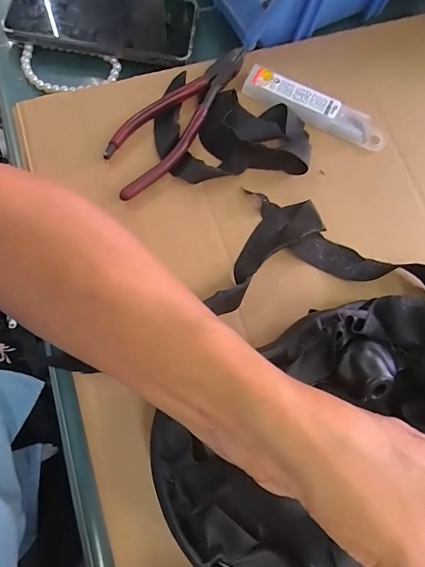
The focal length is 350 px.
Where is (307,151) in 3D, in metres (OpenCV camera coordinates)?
(0.073, -0.106, 0.293)

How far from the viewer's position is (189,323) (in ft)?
0.501

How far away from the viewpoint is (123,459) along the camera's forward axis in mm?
229

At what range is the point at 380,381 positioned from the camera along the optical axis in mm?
200

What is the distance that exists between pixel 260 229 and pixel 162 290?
139mm

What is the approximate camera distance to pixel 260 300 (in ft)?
0.880

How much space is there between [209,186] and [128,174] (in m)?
0.065

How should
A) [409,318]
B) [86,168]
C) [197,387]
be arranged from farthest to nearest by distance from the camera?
[86,168] > [409,318] > [197,387]

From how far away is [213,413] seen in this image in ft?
0.503

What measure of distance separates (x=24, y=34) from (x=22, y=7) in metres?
0.030

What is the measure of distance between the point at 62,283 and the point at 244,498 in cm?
14.1

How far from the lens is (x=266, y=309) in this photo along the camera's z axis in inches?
10.58

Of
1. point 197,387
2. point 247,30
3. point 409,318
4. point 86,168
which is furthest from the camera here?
point 247,30

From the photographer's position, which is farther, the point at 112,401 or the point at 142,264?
the point at 112,401

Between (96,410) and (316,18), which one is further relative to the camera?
(316,18)

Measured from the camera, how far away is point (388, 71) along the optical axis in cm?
39.7

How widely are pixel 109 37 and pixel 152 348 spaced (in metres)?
0.291

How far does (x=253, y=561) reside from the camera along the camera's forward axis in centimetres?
17.5

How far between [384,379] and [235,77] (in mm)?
261

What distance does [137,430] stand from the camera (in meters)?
0.226

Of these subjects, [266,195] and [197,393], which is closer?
[197,393]

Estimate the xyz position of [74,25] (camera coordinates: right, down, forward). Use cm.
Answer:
(-12.4, -22.9, 29.7)

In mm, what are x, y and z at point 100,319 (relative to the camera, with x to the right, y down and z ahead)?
(-52, 16, 155)
